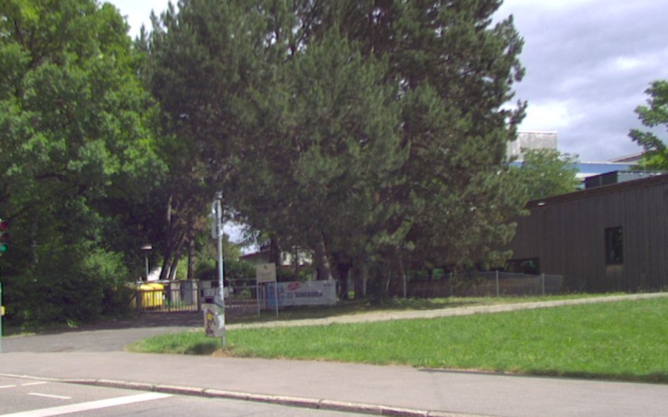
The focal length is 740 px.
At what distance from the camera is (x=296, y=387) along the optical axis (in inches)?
434

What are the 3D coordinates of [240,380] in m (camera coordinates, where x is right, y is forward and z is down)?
(-1.50, 11.64, 2.69)

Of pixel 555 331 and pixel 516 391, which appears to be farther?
pixel 555 331

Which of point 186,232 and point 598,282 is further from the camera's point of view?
point 186,232

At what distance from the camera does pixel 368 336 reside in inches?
671

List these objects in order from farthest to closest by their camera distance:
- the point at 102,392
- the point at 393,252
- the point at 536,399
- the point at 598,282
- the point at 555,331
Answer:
1. the point at 598,282
2. the point at 393,252
3. the point at 555,331
4. the point at 102,392
5. the point at 536,399

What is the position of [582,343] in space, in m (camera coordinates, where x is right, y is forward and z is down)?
(4.57, 14.68, 2.50)

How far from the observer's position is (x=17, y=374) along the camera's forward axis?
13208mm

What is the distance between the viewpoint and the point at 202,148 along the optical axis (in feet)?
92.1

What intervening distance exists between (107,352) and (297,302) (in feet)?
51.0

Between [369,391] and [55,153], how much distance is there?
16.4 meters

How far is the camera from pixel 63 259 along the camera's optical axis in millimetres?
28520

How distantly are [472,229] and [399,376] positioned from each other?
19.3 metres

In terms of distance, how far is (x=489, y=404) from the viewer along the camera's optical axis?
374 inches

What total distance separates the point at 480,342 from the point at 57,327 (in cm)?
1756

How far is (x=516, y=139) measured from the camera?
28.6 metres

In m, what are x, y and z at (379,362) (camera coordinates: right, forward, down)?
(0.78, 13.11, 2.63)

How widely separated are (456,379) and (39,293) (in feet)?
67.4

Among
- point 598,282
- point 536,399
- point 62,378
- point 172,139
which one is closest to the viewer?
point 536,399

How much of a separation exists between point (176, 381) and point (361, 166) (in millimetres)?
14288

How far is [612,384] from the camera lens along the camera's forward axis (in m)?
10.7

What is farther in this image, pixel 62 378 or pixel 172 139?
pixel 172 139

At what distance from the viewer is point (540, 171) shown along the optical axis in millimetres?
66276
